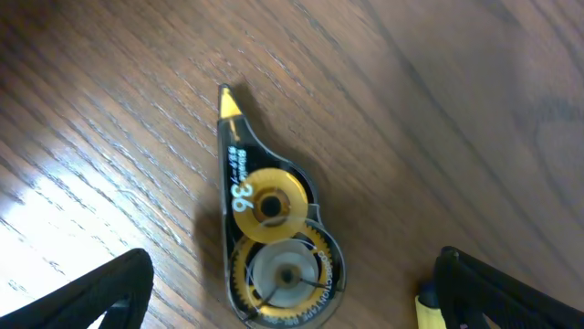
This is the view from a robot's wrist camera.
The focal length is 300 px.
correction tape dispenser in view ... 1
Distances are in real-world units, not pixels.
the point at <374, 218> → the point at <517, 13> length ... 0.13 meters
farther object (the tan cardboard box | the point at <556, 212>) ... not in the image
